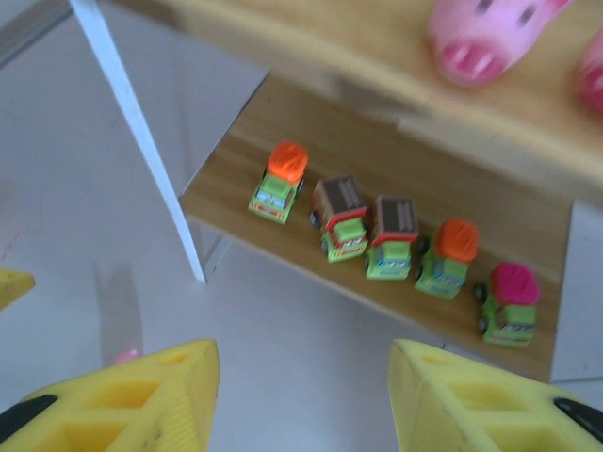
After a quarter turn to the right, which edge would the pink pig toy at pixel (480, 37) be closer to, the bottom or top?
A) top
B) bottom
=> B
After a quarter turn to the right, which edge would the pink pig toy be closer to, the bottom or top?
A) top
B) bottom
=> B
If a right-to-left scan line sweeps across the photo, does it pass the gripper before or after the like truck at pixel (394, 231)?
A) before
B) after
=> B
